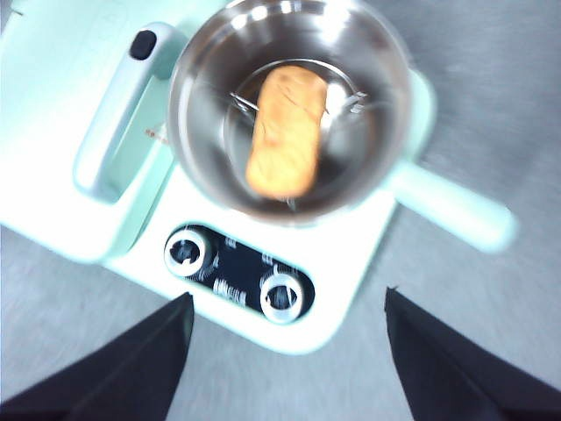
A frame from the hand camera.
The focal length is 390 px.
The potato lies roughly six inches from the fingertips.
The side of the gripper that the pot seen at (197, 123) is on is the left.
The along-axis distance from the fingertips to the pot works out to six inches.
